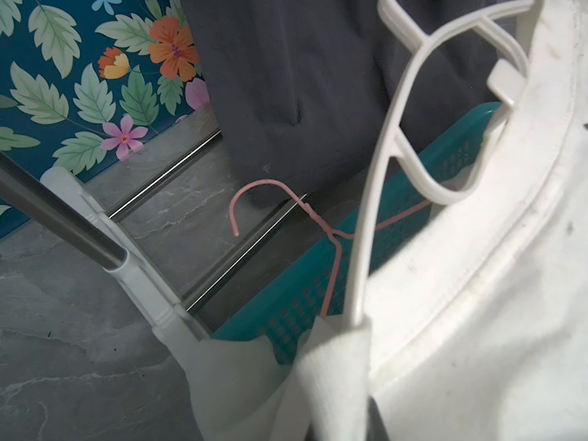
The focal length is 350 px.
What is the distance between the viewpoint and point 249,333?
25.8 centimetres

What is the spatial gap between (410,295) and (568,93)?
0.115 metres

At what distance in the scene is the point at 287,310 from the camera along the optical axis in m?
0.272

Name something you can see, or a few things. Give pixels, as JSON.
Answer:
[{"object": "hanger", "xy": [405, 19]}]

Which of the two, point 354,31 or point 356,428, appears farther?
point 354,31

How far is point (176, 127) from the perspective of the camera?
55.7 centimetres

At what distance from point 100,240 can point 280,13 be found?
25.0 cm

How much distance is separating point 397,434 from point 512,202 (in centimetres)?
8.4

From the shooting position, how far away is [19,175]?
0.271 meters

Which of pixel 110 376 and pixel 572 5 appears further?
pixel 110 376

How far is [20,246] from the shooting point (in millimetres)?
487

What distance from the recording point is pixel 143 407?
1.138ft

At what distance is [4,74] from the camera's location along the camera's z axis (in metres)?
0.434

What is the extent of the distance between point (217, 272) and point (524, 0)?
34.2 cm

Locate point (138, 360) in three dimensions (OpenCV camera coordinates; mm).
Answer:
(-147, 128, 371)

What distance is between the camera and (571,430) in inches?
4.09

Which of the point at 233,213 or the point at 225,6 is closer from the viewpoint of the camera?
the point at 225,6

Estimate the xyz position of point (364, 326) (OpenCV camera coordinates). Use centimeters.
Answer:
(1.9, 2.7, 9.3)
